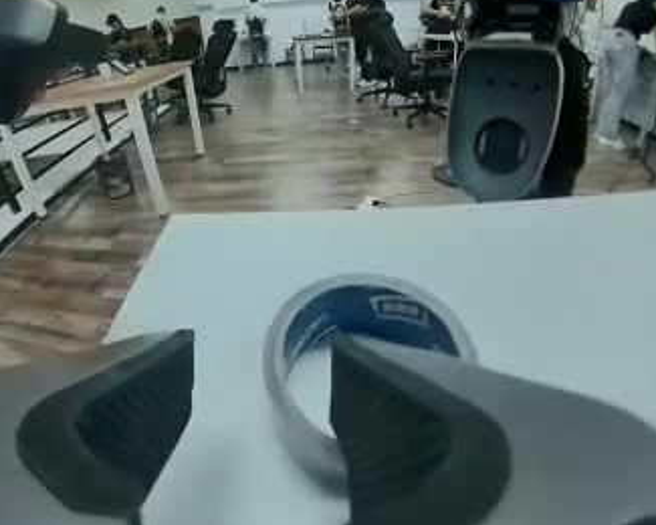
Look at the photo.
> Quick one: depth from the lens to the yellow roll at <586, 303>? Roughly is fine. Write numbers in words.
yellow roll not found
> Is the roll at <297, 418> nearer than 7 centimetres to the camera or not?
no
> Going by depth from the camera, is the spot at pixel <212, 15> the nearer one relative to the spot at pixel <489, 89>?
no
